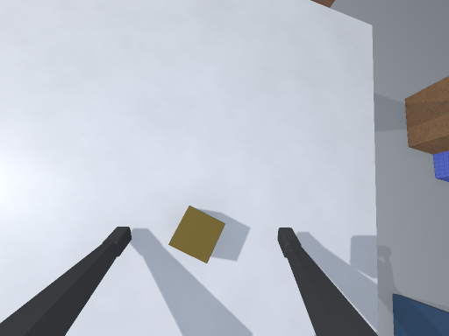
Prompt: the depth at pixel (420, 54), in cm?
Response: Maybe 178.1 cm.

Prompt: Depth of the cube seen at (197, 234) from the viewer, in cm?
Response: The depth is 13.5 cm.

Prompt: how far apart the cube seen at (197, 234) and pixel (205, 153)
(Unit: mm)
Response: It's about 75 mm.

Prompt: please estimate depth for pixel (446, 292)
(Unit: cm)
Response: About 125.0 cm.

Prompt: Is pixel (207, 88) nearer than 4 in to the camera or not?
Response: no

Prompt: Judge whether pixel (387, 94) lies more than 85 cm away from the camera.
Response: yes

